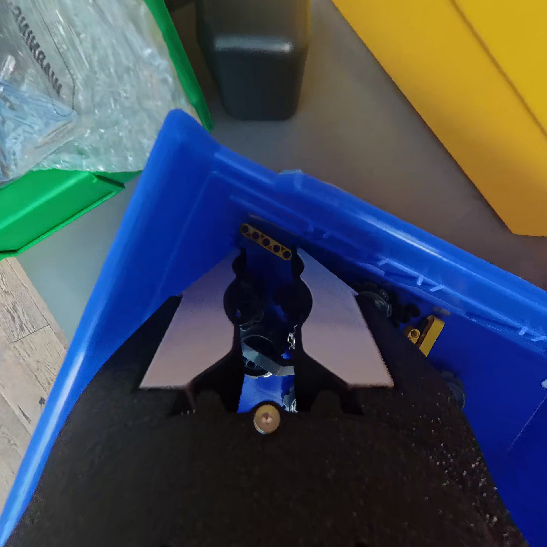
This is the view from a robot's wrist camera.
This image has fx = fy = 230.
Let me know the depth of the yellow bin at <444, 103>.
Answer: Somewhere near 12.3 cm.
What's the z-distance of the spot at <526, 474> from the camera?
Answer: Its depth is about 16.6 cm.
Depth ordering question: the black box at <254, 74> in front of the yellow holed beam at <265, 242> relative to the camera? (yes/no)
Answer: yes
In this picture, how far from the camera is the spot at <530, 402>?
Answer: Roughly 17.3 cm.
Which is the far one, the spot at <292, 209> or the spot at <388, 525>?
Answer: The spot at <292, 209> is further away.
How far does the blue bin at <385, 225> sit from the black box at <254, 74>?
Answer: 10.0 cm or so.
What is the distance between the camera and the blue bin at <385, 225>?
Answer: Maybe 6.1 cm.
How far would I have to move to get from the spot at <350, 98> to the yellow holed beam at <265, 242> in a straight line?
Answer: I get 10.7 cm.
